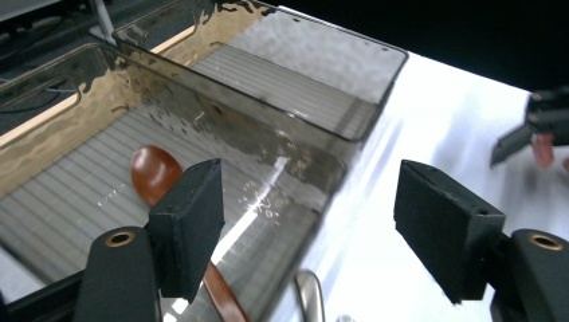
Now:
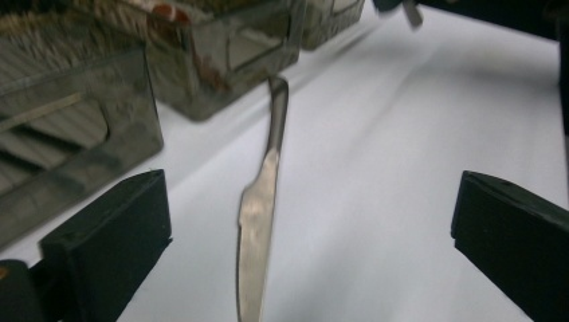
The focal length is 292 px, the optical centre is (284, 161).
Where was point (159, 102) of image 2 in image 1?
out of view
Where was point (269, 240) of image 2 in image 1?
out of view
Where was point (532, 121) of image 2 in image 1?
out of view
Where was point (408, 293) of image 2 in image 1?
out of view
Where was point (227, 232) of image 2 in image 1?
out of view
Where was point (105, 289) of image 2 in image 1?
on the gripper
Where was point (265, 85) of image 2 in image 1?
[290, 285]
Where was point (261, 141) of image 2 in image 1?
out of view
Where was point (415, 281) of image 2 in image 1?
out of view
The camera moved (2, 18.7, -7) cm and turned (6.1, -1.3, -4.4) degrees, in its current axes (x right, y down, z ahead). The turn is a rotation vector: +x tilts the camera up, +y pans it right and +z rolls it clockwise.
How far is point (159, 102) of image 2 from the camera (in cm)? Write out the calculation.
Same point in image 1: out of view, so can't triangulate
Depth ≈ 24.3 cm
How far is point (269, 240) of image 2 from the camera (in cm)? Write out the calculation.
Same point in image 1: out of view, so can't triangulate
Depth ≈ 16.7 cm
